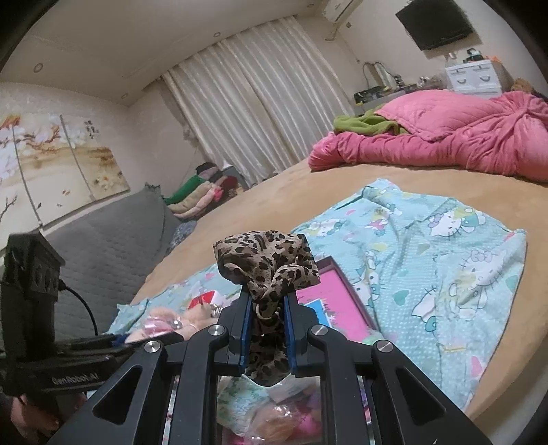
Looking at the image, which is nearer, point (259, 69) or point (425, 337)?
point (425, 337)

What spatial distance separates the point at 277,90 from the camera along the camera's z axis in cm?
243.5

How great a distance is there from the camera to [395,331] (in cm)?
20.7

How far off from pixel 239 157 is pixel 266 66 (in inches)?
56.33

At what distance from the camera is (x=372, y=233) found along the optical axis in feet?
1.312

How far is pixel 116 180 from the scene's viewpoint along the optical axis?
1582 mm

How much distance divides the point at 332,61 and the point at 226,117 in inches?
72.54

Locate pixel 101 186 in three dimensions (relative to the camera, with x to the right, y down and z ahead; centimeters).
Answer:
(-143.2, -40.7, 133.5)

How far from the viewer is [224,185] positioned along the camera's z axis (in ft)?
7.630

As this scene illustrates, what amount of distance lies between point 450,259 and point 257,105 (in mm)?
2919

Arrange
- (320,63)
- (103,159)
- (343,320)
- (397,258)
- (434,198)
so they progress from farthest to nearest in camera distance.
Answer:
1. (320,63)
2. (103,159)
3. (434,198)
4. (397,258)
5. (343,320)

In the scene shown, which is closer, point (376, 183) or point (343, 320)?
point (343, 320)

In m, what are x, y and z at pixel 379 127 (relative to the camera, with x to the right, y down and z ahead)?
(0.500, -0.489, 0.785)

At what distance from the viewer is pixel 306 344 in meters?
0.074

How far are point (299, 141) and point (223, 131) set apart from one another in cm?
106.0

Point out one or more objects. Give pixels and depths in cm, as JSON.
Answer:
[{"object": "leopard-print scrunchie", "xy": [267, 260], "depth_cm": 11.6}]

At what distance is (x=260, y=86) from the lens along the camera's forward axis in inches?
94.13

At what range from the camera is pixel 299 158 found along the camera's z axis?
281.6 centimetres
